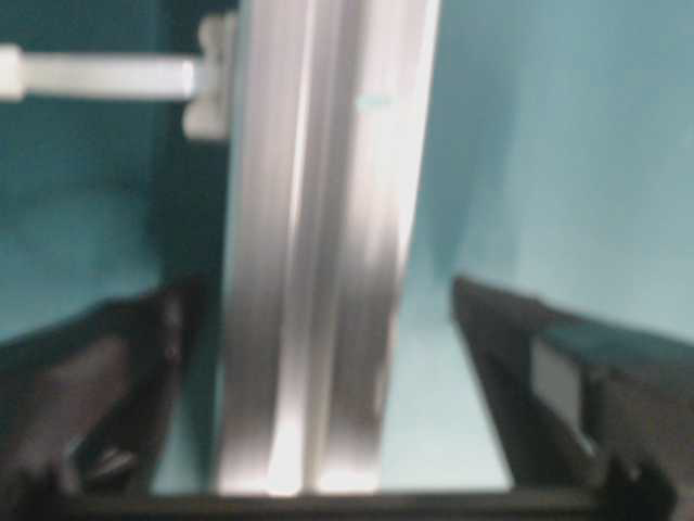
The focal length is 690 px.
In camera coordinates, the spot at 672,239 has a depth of 15.7 cm.
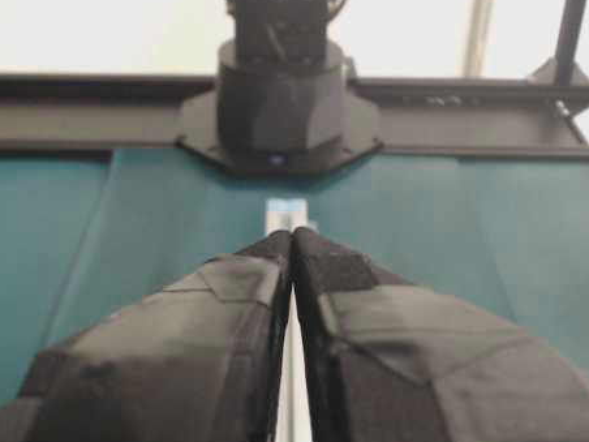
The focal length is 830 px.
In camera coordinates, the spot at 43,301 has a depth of 51.0 cm.
